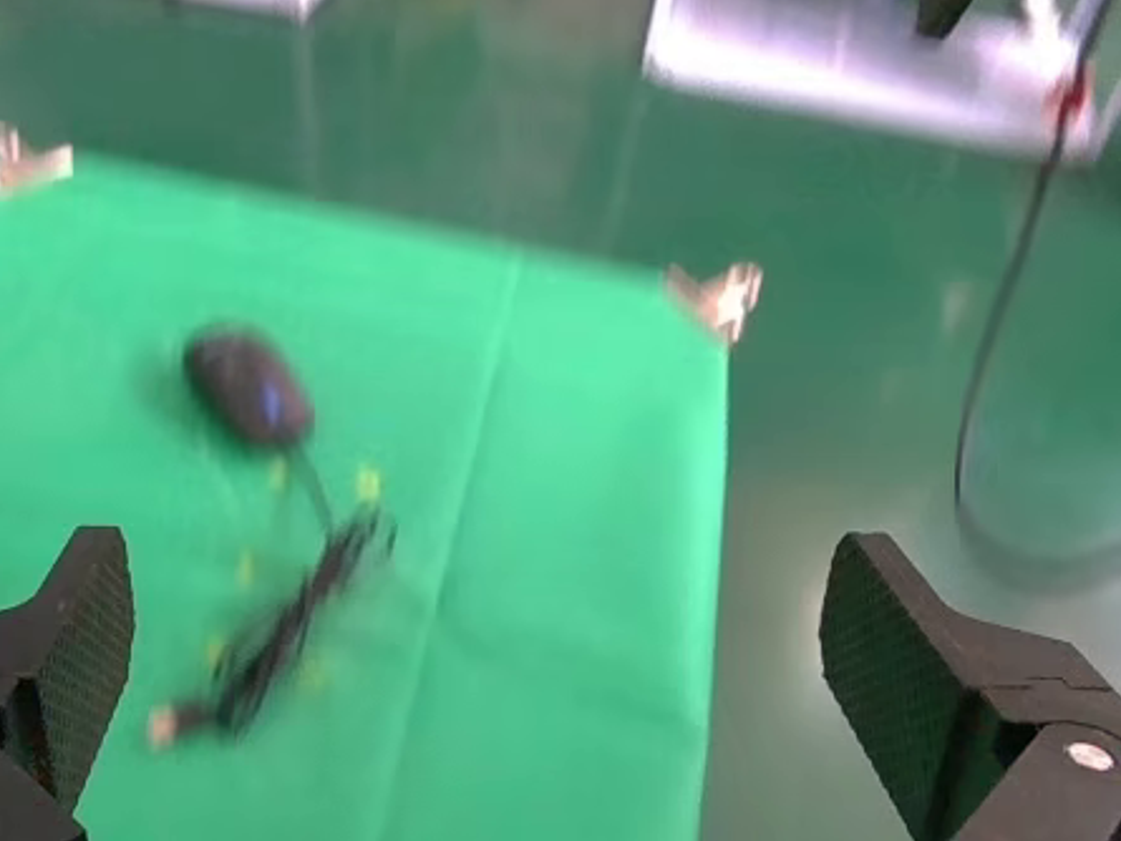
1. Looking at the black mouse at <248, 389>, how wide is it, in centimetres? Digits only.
5.0
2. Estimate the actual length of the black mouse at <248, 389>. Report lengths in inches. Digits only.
3.5
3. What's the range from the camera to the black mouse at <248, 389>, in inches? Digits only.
24.6
